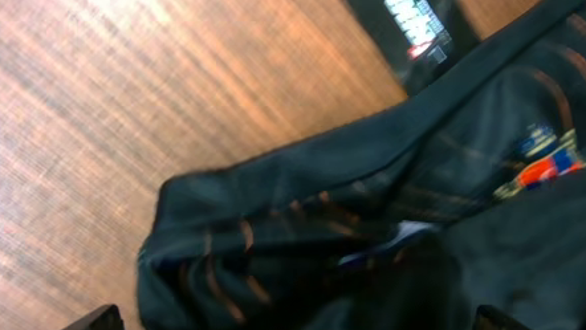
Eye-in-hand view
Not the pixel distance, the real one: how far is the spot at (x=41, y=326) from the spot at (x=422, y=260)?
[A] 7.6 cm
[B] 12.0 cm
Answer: B
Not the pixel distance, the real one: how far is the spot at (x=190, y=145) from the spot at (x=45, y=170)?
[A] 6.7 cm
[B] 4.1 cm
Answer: B
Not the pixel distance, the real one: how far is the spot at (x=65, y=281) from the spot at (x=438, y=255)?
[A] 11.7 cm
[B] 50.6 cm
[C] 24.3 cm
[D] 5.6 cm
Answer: A
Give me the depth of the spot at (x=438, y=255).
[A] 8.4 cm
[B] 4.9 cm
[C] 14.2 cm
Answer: C
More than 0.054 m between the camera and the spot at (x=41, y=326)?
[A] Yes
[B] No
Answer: A
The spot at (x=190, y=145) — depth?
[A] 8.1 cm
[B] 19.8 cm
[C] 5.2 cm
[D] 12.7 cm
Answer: D
